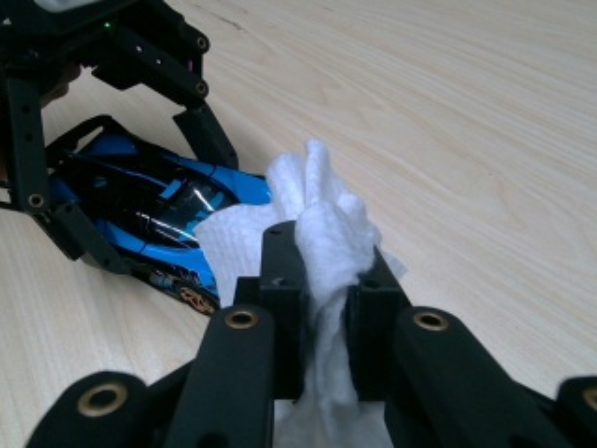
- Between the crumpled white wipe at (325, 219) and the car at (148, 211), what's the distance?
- 111 mm
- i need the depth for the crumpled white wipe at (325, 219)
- 96 mm
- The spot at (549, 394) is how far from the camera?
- 145 mm
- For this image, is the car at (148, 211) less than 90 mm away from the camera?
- nope
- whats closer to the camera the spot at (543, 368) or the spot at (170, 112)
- the spot at (543, 368)
